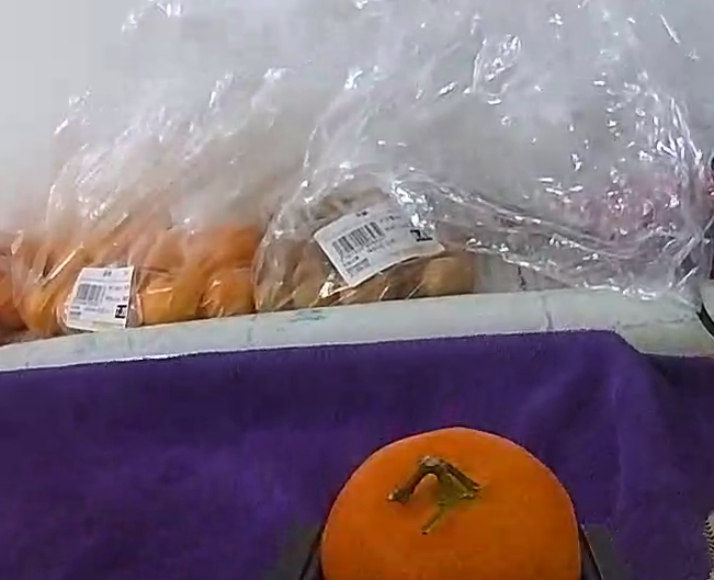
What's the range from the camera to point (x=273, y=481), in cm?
23.4 cm, roughly.
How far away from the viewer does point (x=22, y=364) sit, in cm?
It's 29.5 cm away.
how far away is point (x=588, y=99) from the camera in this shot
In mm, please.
264 mm from the camera.
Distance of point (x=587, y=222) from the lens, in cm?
25.7 cm, roughly.
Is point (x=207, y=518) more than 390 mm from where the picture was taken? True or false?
False
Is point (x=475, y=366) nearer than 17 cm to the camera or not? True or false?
False
